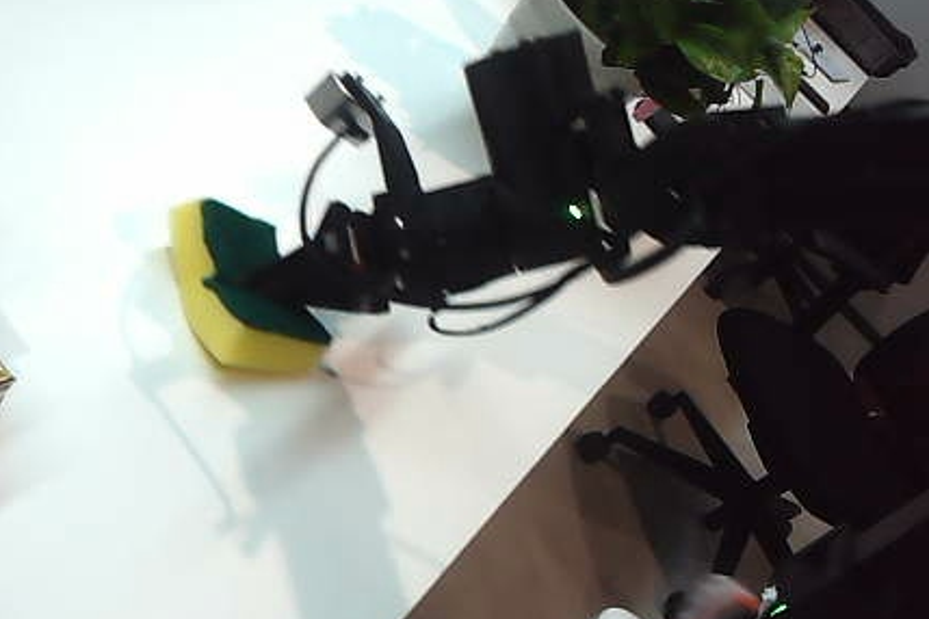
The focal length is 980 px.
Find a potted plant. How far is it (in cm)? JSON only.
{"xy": [691, 1], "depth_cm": 79.9}
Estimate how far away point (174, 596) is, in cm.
41.8
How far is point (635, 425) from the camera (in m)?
2.470
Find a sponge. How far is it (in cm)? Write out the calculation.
Position in the image: (219, 245)
Opposite edges: (193, 202), (282, 373)
Size in the image = sqrt((282 - 193)**2 + (373 - 202)**2) = 193 px
True size ~ 10.7 cm
Distance from the camera = focal length * true size / size in the image = 980 * 10.7 / 193 = 54.3 cm
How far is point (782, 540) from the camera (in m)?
2.230
